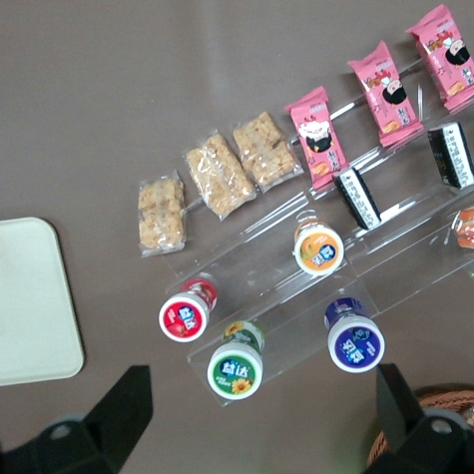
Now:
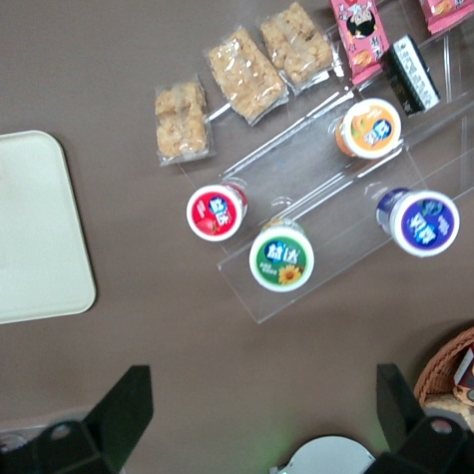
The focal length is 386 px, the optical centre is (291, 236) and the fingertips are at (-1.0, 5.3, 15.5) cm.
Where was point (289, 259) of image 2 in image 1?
[241, 374]
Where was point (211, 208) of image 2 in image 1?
[180, 315]
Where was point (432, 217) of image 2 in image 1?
[361, 341]
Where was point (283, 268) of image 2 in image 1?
[235, 381]
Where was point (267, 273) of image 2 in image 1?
[222, 385]
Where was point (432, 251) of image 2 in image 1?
[362, 369]
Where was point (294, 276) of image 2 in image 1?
[245, 387]
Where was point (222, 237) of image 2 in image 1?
[189, 338]
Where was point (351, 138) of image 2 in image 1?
[300, 259]
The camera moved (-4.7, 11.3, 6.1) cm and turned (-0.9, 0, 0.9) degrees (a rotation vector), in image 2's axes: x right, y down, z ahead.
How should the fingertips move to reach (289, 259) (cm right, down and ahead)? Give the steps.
Same point in image 1: (241, 374)
Lens distortion: small
Corrected for the turn = (241, 374) rotated by (0.9, 0, -0.9) degrees = (243, 368)
Parallax in y = 368 − 259 = 109 px
Pixels from centre = 368 − 236 = 132 px
Depth = (focal length × move down − pixels from centre × move ahead) / parallax = (386 × 11.3 − 132 × 6.1) / 109 = (4361.8 − 805.2) / 109 = 3556.6 / 109 = 32.6 cm
Right of the camera = (x − centre x) × depth / focal length = (289 − 291) × 32.6 / 386 = -0.2 cm
Down from the camera = (y − centre y) × depth / focal length = (259 − 236) × 32.6 / 386 = 1.9 cm
From the fingertips = (right, down, depth) − fingertips = (-0.2, 1.9, 32.6) − (-1.0, 5.3, 15.5) = (0.8, -3.4, 17.1) cm
Between the fingers? no
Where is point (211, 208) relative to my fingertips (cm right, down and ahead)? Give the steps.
Same point in image 1: (180, 315)
Lens distortion: small
Corrected for the turn = (180, 315) rotated by (0.9, 0, -0.9) degrees = (182, 310)
Parallax in y = 310 − 208 = 102 px
Pixels from centre = 310 − 236 = 74 px
Depth = (focal length × move down − pixels from centre × move ahead) / parallax = (386 × 11.3 − 74 × 6.1) / 102 = (4361.8 − 451.4) / 102 = 3910.4 / 102 = 38.3 cm
Right of the camera = (x − centre x) × depth / focal length = (211 − 291) × 38.3 / 386 = -7.9 cm
Down from the camera = (y − centre y) × depth / focal length = (208 − 236) × 38.3 / 386 = -2.8 cm
From the fingertips = (right, down, depth) − fingertips = (-7.9, -2.8, 38.3) − (-1.0, 5.3, 15.5) = (-6.9, -8.1, 22.8) cm
Between the fingers? no
